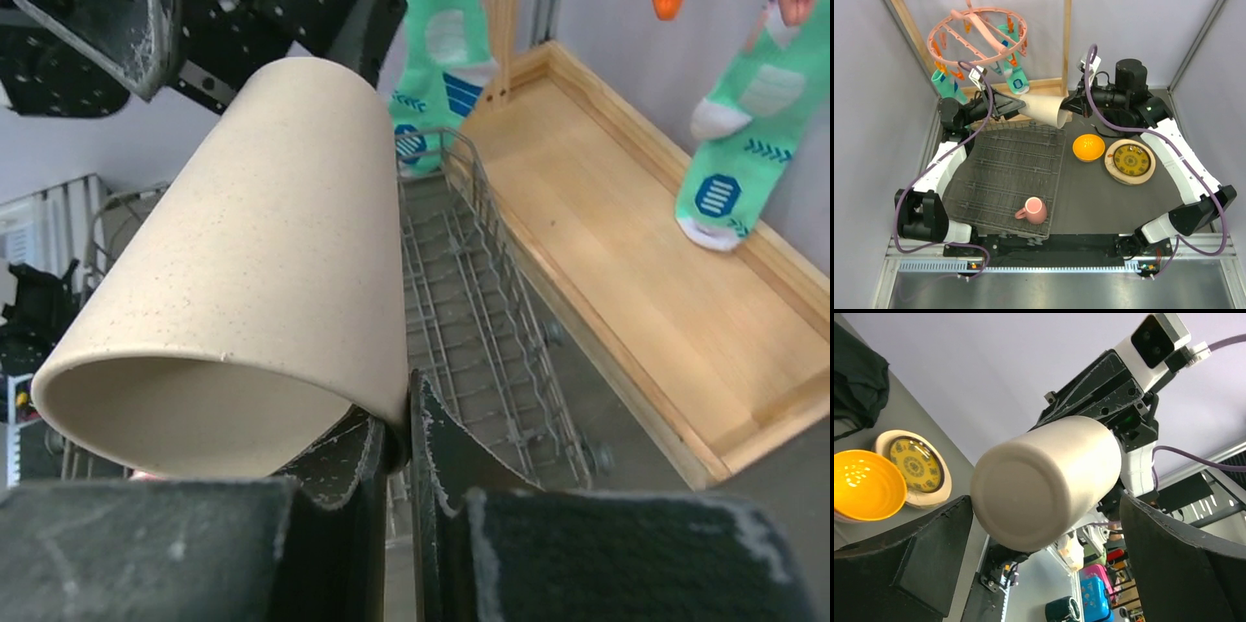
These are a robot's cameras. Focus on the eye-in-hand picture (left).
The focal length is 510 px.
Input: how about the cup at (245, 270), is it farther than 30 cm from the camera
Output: No
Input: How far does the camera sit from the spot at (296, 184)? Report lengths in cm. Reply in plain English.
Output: The spot at (296, 184) has a depth from the camera of 12.8 cm.
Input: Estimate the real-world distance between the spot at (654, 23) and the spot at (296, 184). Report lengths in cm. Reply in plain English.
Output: Taking depth into account, the spot at (654, 23) and the spot at (296, 184) are 64.9 cm apart.
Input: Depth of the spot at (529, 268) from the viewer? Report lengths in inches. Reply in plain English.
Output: From the lens, the spot at (529, 268) is about 22.9 in away.
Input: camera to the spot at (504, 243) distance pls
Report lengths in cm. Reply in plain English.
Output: The camera sees the spot at (504, 243) at a depth of 50.9 cm.
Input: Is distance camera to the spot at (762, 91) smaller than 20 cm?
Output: No
